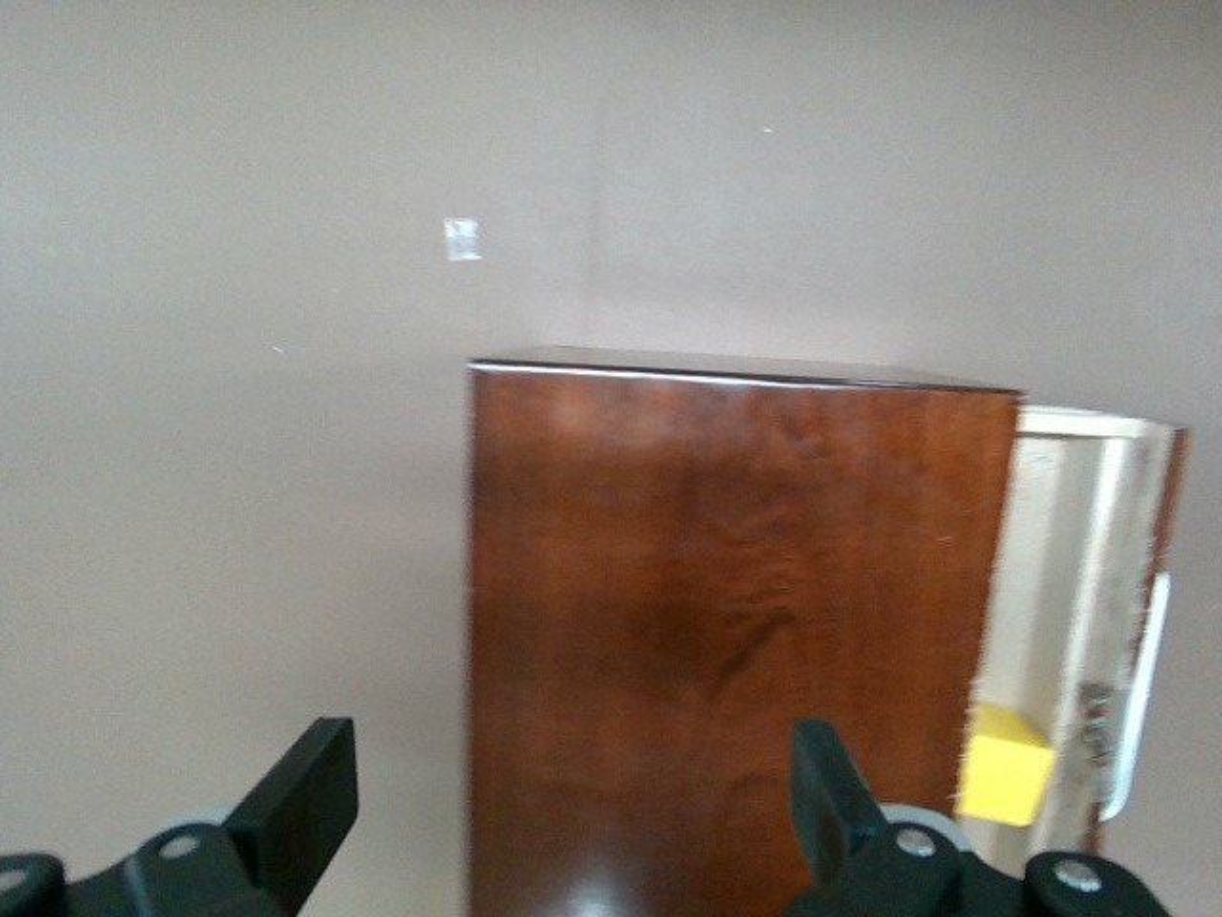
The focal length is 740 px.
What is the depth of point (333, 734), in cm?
14.2
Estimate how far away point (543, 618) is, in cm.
36.7
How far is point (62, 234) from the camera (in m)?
0.552
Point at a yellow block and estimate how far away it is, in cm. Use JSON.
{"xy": [1007, 763], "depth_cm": 41.0}
